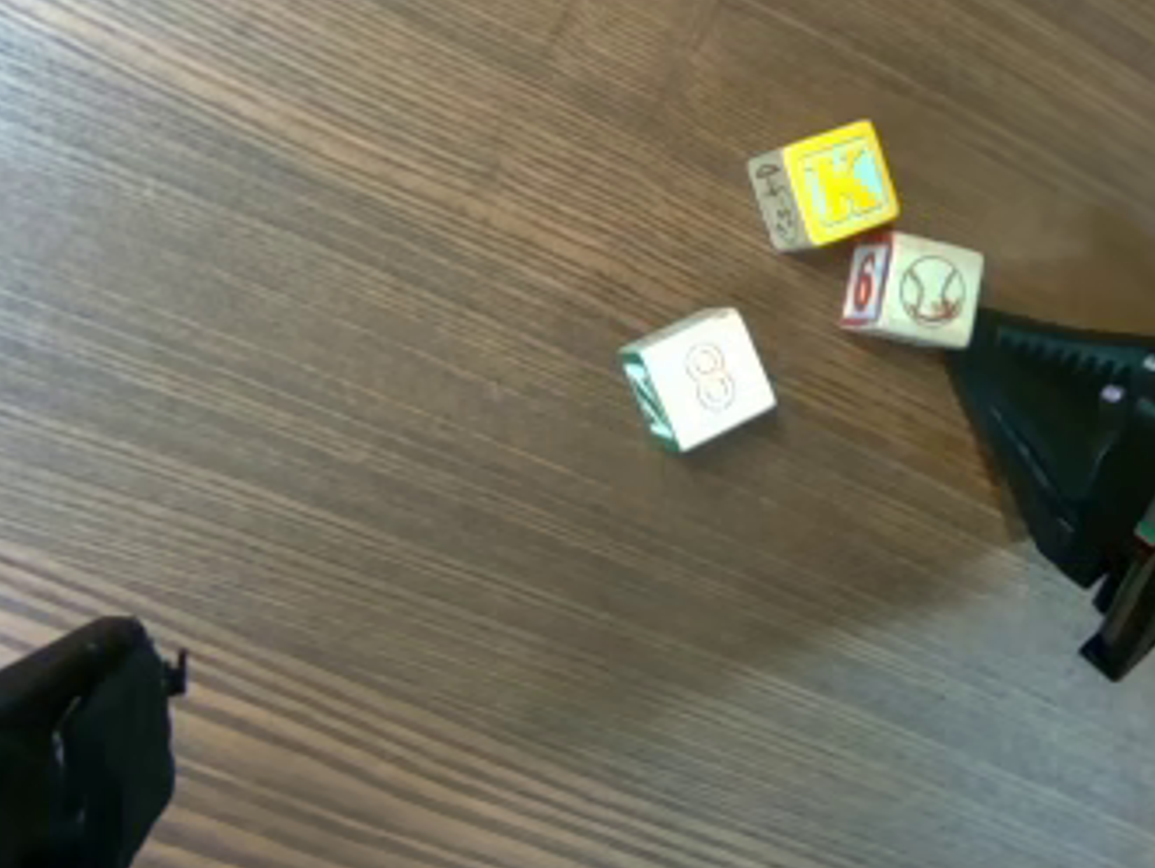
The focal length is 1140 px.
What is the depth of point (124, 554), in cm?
29.0
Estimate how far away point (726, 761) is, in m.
0.34
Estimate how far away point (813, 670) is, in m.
0.35
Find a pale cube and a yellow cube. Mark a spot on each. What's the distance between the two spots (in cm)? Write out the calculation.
Pale cube: pixel (701, 386), depth ≈ 30.6 cm
Yellow cube: pixel (827, 194), depth ≈ 32.0 cm
Offset across the image ≈ 6.3 cm
Depth offset = 32.0 − 30.6 = 1.4 cm
Straight-line distance = √(offset across the image² + depth offset²) = √(6.3² + 1.4²) = 6.5 cm
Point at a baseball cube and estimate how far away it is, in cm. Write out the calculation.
Pixel: (911, 288)
Opposite edges: (852, 277), (976, 301)
Span in pixels = √((976 − 852)² + (301 − 277)²) = 126 px
Physical span ≈ 3.7 cm
Distance = focal length × physical span ÷ span in pixels = 1140 × 3.7 ÷ 126 = 33.5 cm
